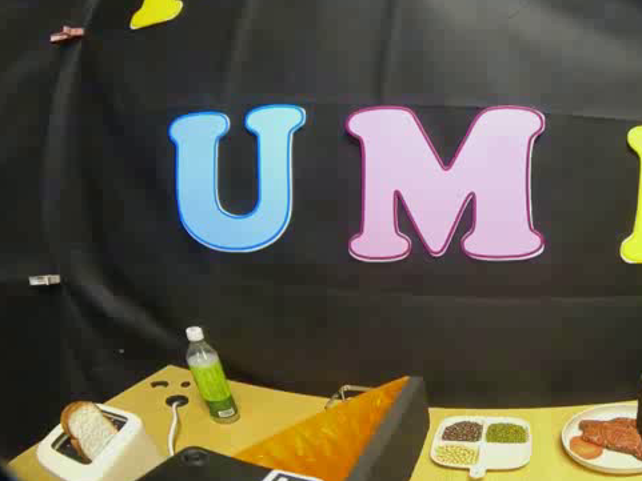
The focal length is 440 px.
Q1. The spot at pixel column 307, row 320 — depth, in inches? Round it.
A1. About 35 in

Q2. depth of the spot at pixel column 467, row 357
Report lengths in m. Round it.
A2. About 0.79 m

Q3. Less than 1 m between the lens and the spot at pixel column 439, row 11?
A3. Yes

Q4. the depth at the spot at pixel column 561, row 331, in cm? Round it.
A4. About 72 cm

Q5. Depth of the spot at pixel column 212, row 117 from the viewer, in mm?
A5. About 904 mm

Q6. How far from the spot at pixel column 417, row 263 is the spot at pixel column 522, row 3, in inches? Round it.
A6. About 24 in

